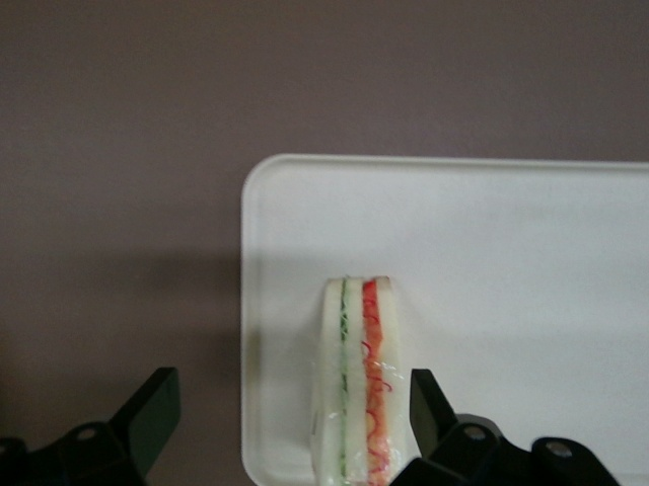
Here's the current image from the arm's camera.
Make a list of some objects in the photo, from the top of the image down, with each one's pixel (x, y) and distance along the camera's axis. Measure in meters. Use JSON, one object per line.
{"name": "white tray", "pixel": [522, 287], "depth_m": 0.304}
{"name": "wrapped sandwich", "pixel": [360, 397], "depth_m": 0.229}

